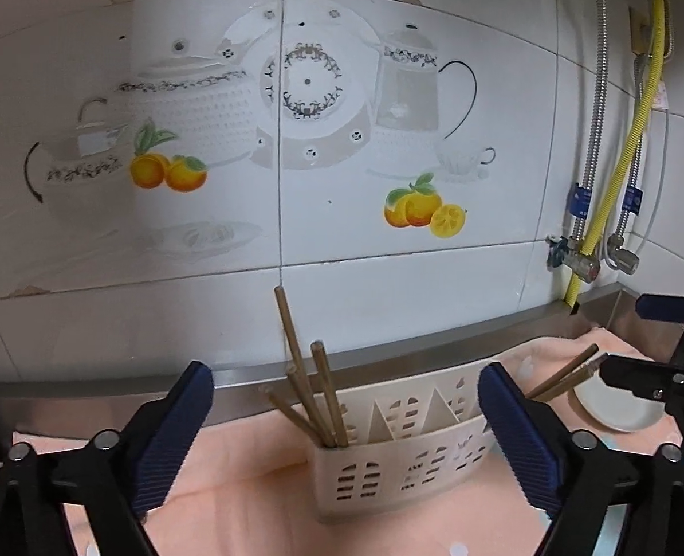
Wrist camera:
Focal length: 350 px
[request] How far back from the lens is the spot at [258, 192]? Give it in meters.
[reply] Around 0.283 m.
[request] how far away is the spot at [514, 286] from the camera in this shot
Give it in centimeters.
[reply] That's 44.1 cm.
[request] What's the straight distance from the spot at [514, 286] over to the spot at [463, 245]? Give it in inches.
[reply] My estimate is 5.0 in.
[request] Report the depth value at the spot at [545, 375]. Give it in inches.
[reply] Looks like 18.9 in.
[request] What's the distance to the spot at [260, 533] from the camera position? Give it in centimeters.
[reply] 27.7 cm.
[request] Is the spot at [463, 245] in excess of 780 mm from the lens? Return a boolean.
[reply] false
